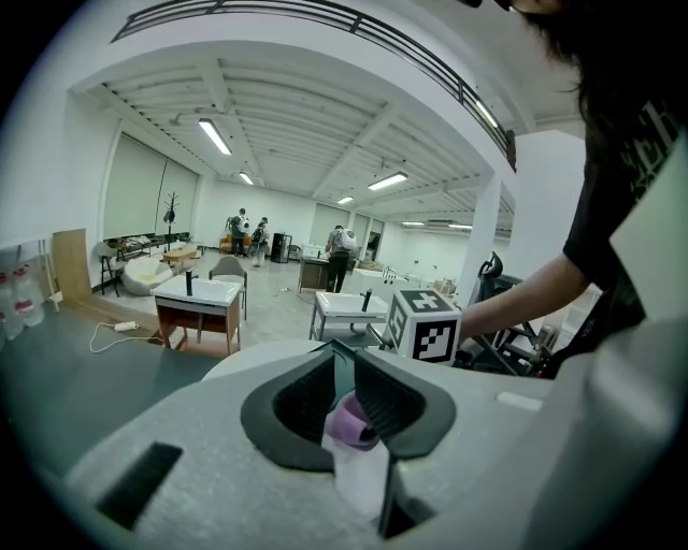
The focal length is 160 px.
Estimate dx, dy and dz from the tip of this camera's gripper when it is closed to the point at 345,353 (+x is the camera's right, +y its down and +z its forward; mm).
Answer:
(-11, 164, 290)

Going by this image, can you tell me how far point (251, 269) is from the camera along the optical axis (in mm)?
4114

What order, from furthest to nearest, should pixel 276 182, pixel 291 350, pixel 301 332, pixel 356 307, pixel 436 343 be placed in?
pixel 276 182 → pixel 301 332 → pixel 356 307 → pixel 291 350 → pixel 436 343

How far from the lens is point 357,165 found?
3058 millimetres

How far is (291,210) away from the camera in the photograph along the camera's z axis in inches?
186.69

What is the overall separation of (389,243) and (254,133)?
429.0cm

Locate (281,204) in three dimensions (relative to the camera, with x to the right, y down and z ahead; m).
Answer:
(-2.035, -2.082, 4.645)

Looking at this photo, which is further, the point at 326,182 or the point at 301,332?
the point at 326,182

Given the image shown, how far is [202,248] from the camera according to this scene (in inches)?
164.17

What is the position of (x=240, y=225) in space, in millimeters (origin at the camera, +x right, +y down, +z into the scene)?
(-3297, -1444, 4423)

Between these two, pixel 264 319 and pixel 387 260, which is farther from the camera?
pixel 387 260

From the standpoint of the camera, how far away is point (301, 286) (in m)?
3.468

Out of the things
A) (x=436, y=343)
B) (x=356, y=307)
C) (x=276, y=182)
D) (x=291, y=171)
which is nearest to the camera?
(x=436, y=343)

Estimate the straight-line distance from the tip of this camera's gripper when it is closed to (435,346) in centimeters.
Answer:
10.3

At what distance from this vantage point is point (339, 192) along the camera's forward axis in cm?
462.9

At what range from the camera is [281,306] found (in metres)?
2.642

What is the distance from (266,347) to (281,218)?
5.028 meters

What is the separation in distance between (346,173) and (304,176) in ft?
4.415

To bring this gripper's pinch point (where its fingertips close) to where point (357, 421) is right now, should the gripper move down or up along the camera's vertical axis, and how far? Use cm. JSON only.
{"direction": "down", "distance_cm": 13.8}

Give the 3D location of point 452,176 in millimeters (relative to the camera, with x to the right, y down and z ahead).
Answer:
(1957, -1767, 2463)

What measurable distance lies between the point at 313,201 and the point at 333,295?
13.776 feet

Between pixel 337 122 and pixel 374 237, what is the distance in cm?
338.9

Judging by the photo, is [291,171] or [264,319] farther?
[291,171]

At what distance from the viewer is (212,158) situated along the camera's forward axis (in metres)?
3.083

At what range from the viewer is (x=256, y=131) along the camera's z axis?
2117 millimetres

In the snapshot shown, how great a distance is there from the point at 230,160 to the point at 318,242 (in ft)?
11.322

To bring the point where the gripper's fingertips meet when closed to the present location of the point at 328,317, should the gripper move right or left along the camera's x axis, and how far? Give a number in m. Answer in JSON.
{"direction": "left", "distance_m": 0.146}
